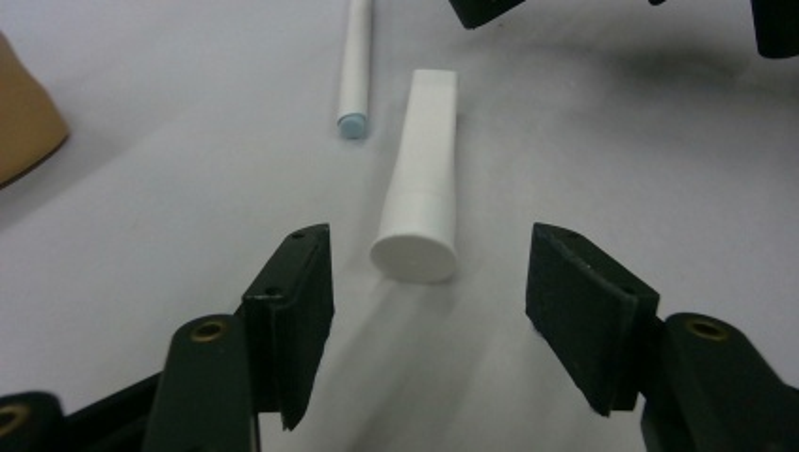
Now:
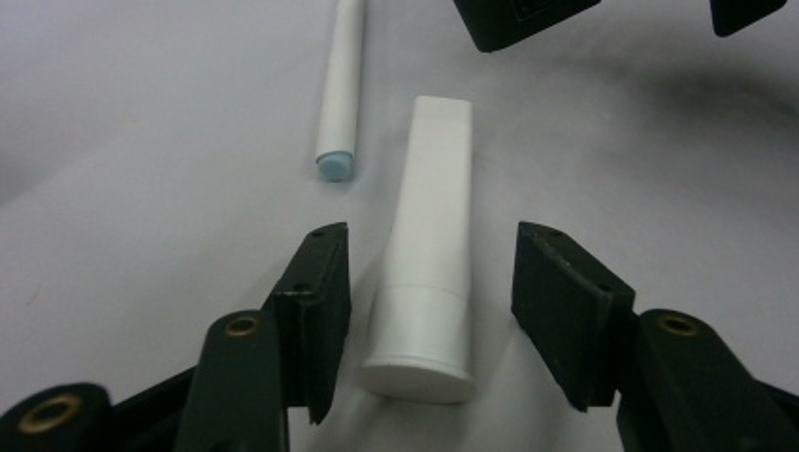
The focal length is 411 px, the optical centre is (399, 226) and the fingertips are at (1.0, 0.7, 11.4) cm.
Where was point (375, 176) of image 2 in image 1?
[385, 133]
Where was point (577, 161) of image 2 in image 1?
[549, 119]
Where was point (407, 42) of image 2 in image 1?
[409, 32]
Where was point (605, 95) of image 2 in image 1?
[573, 67]
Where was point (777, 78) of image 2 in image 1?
[720, 47]
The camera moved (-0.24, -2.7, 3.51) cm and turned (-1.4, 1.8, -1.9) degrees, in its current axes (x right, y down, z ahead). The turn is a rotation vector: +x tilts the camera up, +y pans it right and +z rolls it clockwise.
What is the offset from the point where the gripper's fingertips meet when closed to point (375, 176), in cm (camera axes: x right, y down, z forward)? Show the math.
In image 1: (385, 133)
Lens distortion: small
Corrected for the turn = (385, 133) rotated by (1.4, -1.8, 1.9) degrees = (375, 122)
Parallax in y = 122 - 176 = -54 px
Pixels from centre = 122 - 226 = -104 px
Depth = (focal length × move down - pixels from centre × move ahead) / parallax = (411 × (-2.7) - (-104) × 3.51) / (-54) = (-1109.7 - (-365.04)) / (-54) = -744.66 / (-54) = 13.8 cm
Right of the camera = (x - centre x) × depth / focal length = (375 - 399) × 13.8 / 411 = -0.8 cm
Down from the camera = (y - centre y) × depth / focal length = (176 - 226) × 13.8 / 411 = -1.7 cm
Offset = (right, down, depth) - fingertips = (-0.8, -1.7, 13.8) - (1.0, 0.7, 11.4) = (-1.8, -2.4, 2.4) cm
Is that point where the fingertips would close? no
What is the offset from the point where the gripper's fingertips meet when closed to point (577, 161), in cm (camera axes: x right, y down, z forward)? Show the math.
In image 1: (549, 119)
Lens distortion: small
Corrected for the turn = (549, 119) rotated by (1.4, -1.8, 1.9) degrees = (539, 114)
Parallax in y = 114 - 161 = -47 px
Pixels from centre = 114 - 226 = -112 px
Depth = (focal length × move down - pixels from centre × move ahead) / parallax = (411 × (-2.7) - (-112) × 3.51) / (-47) = (-1109.7 - (-393.12)) / (-47) = -716.58 / (-47) = 15.2 cm
Right of the camera = (x - centre x) × depth / focal length = (577 - 399) × 15.2 / 411 = 6.6 cm
Down from the camera = (y - centre y) × depth / focal length = (161 - 226) × 15.2 / 411 = -2.4 cm
Offset = (right, down, depth) - fingertips = (6.6, -2.4, 15.2) - (1.0, 0.7, 11.4) = (5.6, -3.1, 3.8) cm
Is that point where the fingertips would close? no
